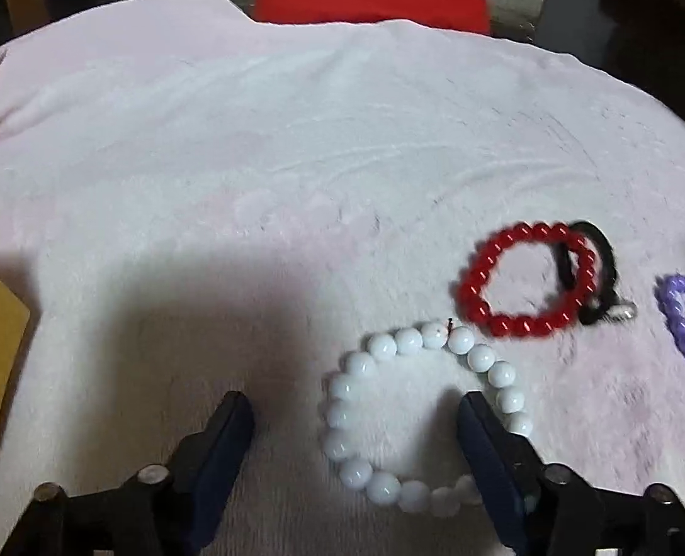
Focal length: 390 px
in the picture how much farther away the pale towel located at (288, 132) is than the point at (495, 454)
Use a full sentence. The pale towel located at (288, 132) sits deeper in the scene than the point at (495, 454), by 14.1 centimetres.
For this image, determine the depth of the point at (322, 218). Use a full sentence. The point at (322, 218) is at a depth of 17.0 centimetres.
For my depth test, please say which of the point at (506, 344) and the point at (222, 161) is the farther object. Use a full sentence. For the point at (506, 344) versus the point at (222, 161), the deeper object is the point at (222, 161).
What's the camera's distance to the point at (324, 395)? Use a full sentence. Seen from the camera, the point at (324, 395) lies at a depth of 12.1 centimetres.
How far apart, point to point, are the point at (495, 454) and the pale towel located at (288, 132)? Use a full sentence. The 3D distance between the point at (495, 454) and the pale towel located at (288, 132) comes to 20.4 centimetres.
